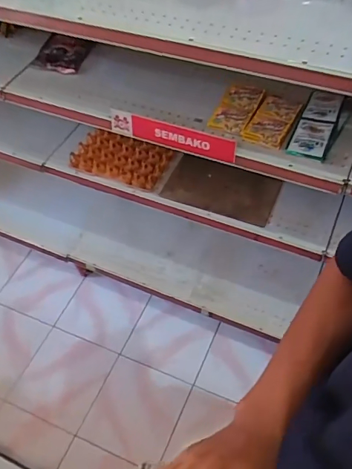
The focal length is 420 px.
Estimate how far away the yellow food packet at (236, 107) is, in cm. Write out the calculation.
Opposite edges: (249, 86), (222, 132)
Physical span ~ 12.8 cm
Apparent span = sqrt((249 - 222)**2 + (132 - 86)**2) = 53 px
Distance from the camera = focal length * physical span / apparent span = 420 * 12.8 / 53 = 101.4 cm
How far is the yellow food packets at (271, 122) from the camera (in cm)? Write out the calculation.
Opposite edges: (283, 97), (259, 145)
Physical span ~ 12.3 cm
Apparent span = sqrt((283 - 259)**2 + (145 - 97)**2) = 54 px
Distance from the camera = focal length * physical span / apparent span = 420 * 12.3 / 54 = 95.7 cm
